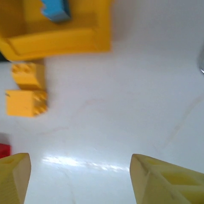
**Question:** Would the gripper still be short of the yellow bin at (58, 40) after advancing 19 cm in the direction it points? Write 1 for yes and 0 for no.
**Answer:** 0

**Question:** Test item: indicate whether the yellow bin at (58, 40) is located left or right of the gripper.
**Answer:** Left

